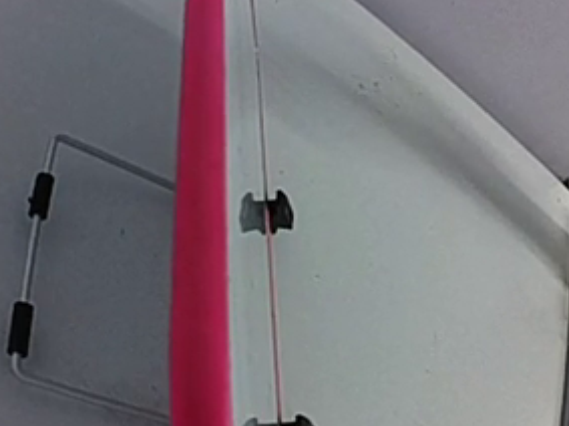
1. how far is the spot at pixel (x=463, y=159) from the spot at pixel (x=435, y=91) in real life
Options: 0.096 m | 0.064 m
0.096 m
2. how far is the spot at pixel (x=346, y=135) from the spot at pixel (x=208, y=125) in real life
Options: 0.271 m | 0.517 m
0.517 m
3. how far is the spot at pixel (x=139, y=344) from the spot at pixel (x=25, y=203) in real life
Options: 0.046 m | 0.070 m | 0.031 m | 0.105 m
0.105 m
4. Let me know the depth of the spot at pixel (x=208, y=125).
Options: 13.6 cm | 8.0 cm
8.0 cm
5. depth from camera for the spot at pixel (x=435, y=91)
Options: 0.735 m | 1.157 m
0.735 m
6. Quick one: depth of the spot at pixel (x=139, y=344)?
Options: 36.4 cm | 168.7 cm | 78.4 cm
36.4 cm
